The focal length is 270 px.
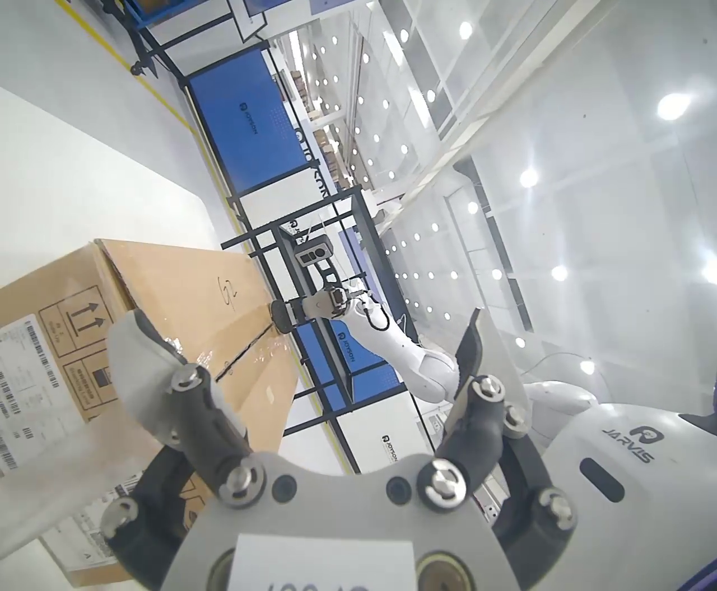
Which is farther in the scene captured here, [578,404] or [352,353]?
[352,353]

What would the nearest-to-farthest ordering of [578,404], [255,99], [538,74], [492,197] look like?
[578,404], [255,99], [538,74], [492,197]

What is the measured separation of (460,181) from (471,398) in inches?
229.86

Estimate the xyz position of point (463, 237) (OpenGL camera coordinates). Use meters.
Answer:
(2.365, 1.241, -5.209)

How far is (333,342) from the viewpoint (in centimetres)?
122.4

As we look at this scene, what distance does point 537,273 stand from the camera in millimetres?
4654

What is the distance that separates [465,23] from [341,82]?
2.302 m

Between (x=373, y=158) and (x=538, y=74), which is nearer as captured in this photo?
(x=538, y=74)

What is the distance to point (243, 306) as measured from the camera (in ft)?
1.115

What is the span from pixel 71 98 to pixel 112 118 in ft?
1.034

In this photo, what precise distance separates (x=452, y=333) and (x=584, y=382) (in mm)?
2528

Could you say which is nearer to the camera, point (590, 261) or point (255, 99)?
point (255, 99)

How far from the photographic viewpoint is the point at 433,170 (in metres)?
4.827

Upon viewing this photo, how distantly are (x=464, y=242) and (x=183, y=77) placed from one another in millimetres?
5013

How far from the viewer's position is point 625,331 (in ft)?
12.546

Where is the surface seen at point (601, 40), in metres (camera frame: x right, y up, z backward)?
(3.260, 3.271, -2.867)

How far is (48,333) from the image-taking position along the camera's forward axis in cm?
15.8

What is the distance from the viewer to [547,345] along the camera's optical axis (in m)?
4.876

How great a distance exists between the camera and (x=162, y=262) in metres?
0.209

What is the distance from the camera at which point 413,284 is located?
6330mm

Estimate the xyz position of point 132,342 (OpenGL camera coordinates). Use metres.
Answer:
(-0.063, -0.013, -0.078)

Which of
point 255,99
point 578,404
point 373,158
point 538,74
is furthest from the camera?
point 373,158

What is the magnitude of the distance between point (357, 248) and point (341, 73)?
3940 mm
